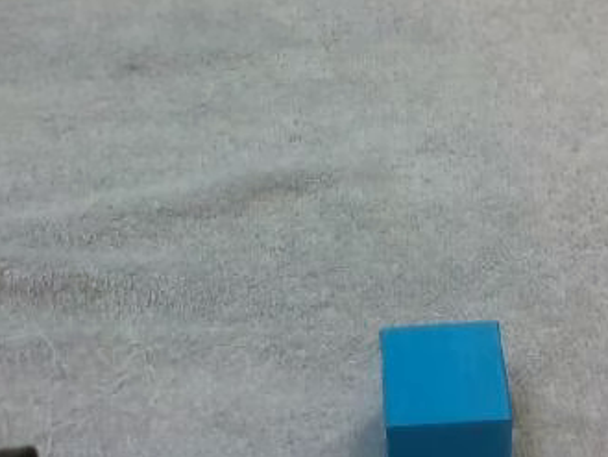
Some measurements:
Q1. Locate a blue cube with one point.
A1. (x=446, y=402)

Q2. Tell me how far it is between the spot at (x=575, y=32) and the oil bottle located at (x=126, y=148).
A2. I don't see the oil bottle anywhere in the frame.

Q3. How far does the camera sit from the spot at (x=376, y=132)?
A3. From the lens, the spot at (x=376, y=132) is about 48.2 cm away.

